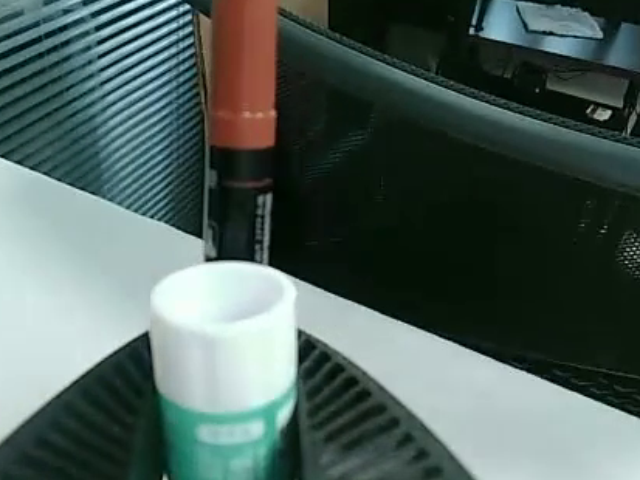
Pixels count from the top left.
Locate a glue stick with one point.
[227, 381]
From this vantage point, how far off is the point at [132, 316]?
roughly 48 centimetres
